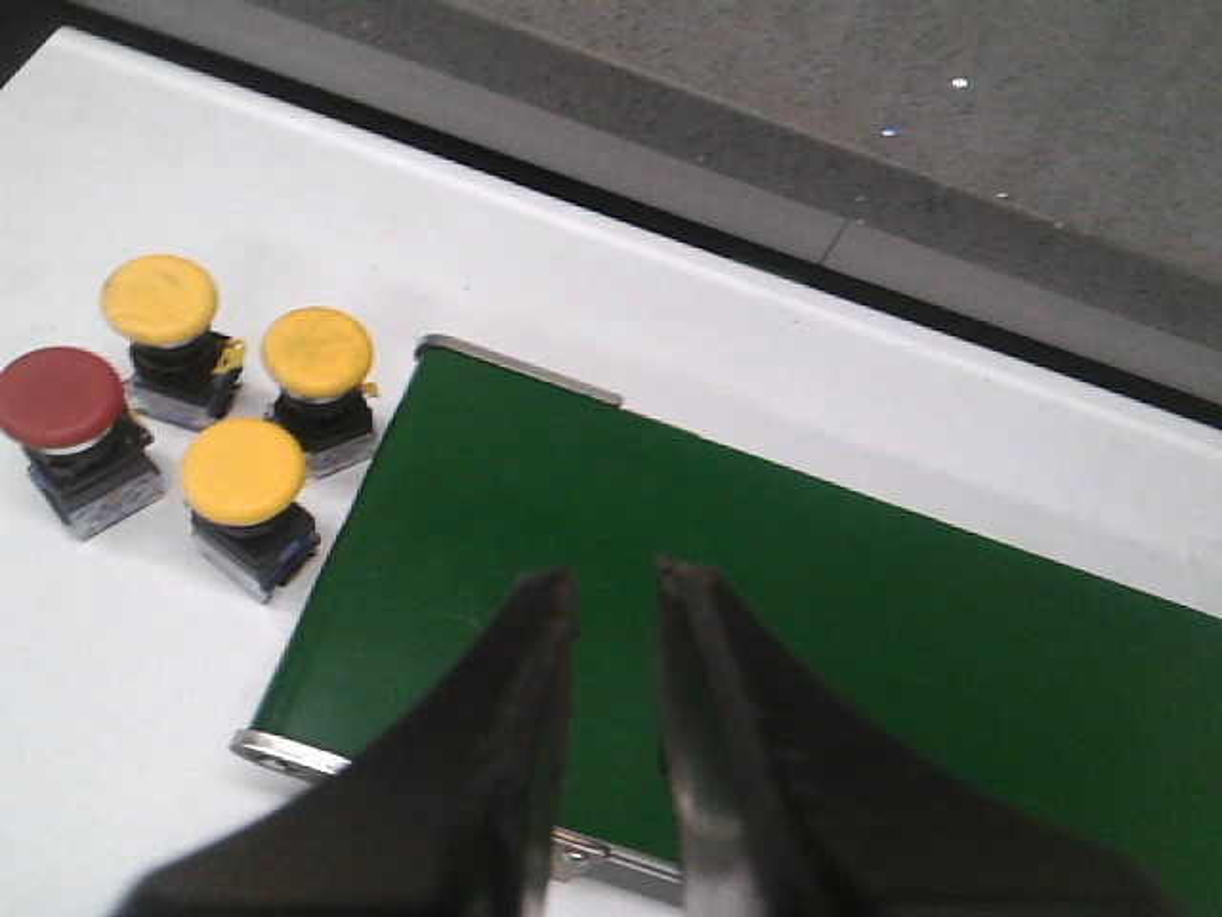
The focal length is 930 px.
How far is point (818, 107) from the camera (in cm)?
43.6
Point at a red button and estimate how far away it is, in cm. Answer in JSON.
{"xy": [62, 392], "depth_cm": 30.1}
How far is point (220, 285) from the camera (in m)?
0.422
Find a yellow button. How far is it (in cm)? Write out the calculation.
Pixel: (243, 467)
Edges: (244, 419), (244, 524)
Span in pixels = 524 - 419 = 105 px
Actual span: about 3.6 cm
Depth = focal length * actual span / span in pixels = 930 * 3.6 / 105 = 31.9 cm
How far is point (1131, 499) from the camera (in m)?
0.484
